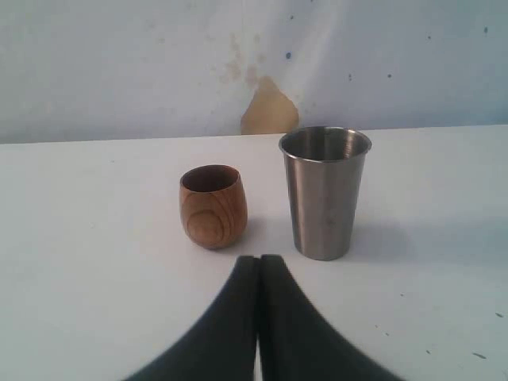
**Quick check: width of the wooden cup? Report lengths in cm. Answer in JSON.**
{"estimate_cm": 6.8}

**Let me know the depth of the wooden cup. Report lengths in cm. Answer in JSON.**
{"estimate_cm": 37.8}

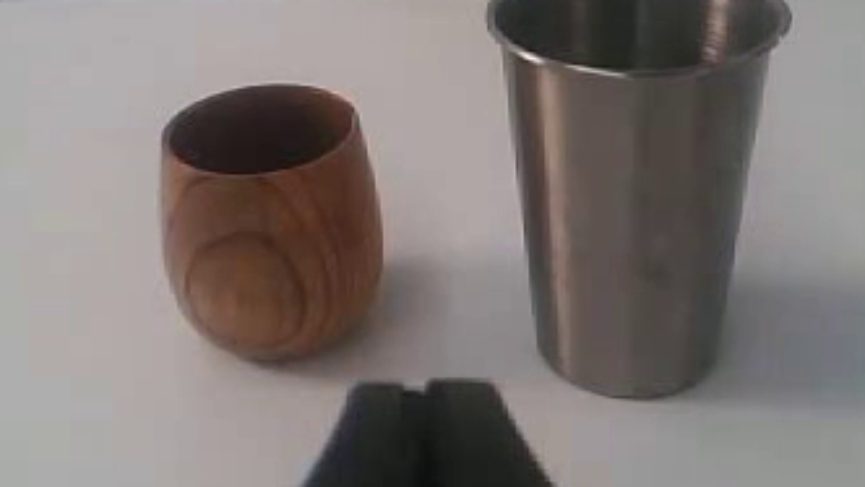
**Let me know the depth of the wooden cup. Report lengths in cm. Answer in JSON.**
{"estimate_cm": 37.8}

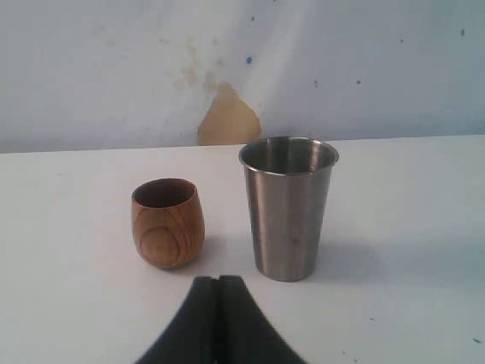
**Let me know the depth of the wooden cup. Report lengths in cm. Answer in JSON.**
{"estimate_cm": 37.8}

